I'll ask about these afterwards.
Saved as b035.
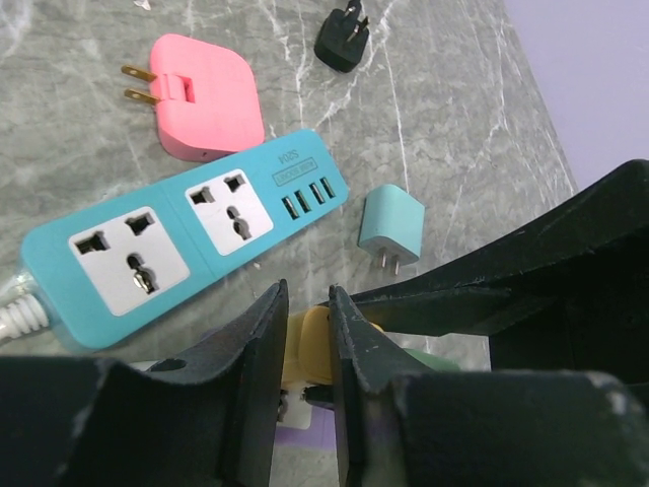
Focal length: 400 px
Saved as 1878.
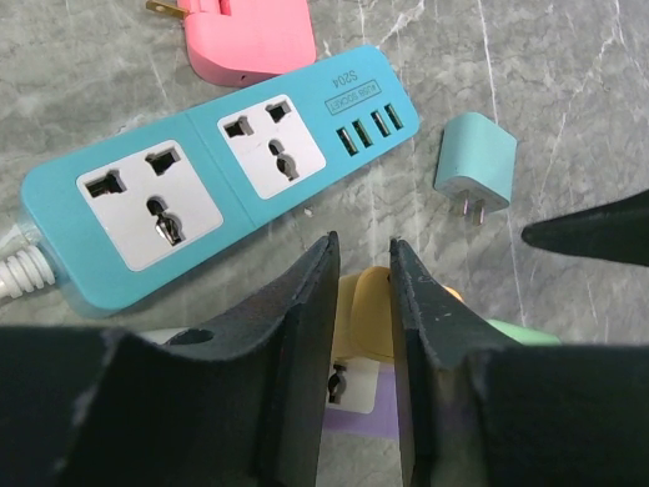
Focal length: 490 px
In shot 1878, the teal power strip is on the left.
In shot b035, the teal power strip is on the left.
